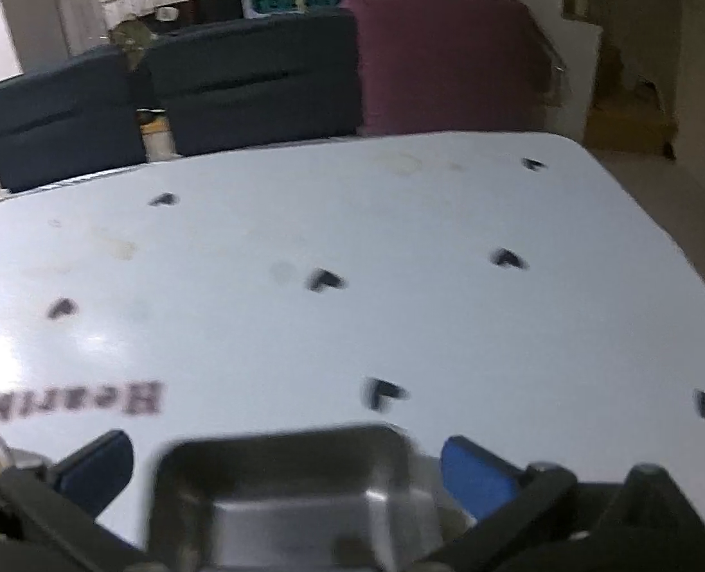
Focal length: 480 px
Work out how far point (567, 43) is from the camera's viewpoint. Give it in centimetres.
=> 187 centimetres
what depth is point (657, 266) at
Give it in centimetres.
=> 41 centimetres
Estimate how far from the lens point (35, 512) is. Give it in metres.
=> 0.06 metres
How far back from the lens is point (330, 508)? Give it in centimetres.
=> 25 centimetres
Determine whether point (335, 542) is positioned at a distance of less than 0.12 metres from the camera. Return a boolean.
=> false
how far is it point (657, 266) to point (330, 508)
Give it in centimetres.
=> 39 centimetres
